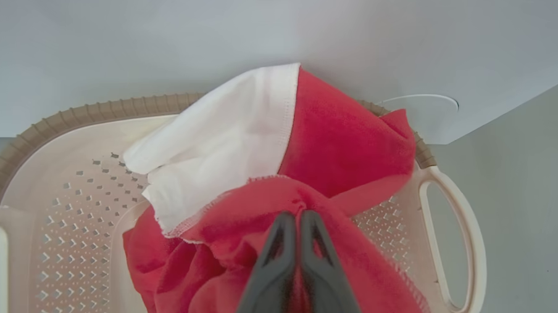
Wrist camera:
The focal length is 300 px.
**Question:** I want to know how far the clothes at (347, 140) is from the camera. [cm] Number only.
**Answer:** 22.9

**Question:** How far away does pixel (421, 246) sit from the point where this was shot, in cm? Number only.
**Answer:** 24.5

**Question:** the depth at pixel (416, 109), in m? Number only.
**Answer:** 0.281

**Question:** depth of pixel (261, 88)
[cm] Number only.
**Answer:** 23.3

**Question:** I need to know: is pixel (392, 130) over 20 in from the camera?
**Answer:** No.

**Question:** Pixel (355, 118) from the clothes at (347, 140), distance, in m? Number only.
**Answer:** 0.017

